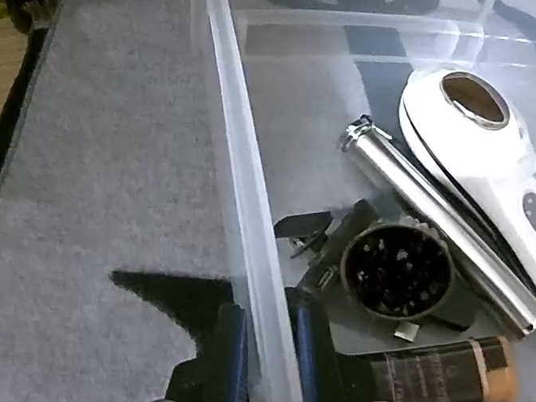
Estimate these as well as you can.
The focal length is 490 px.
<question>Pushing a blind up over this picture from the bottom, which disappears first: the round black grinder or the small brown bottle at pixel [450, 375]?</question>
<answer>the small brown bottle</answer>
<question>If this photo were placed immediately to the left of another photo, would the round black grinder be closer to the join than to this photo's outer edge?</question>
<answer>yes</answer>
